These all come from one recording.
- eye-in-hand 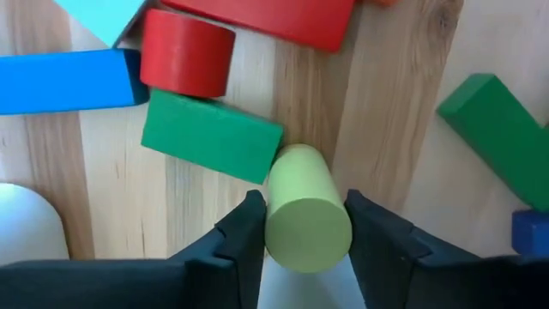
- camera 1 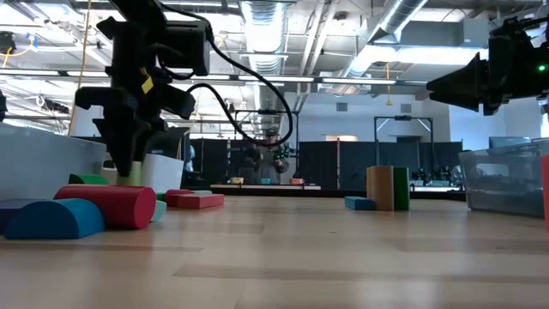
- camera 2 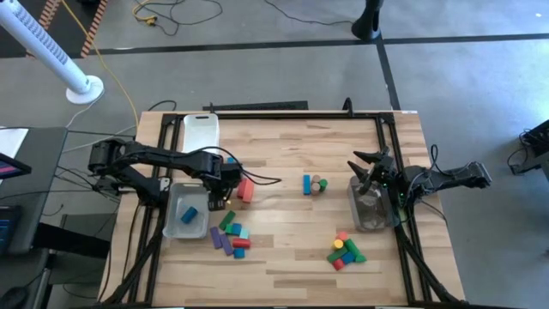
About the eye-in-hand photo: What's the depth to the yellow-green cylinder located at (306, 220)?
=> I'd say 8.5cm.
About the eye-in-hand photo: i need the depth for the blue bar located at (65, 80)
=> Estimated at 11.9cm.
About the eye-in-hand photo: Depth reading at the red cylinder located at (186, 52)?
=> The red cylinder located at (186, 52) sits about 11.1cm away.
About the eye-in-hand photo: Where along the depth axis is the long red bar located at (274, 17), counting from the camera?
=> 10.9cm from the camera.
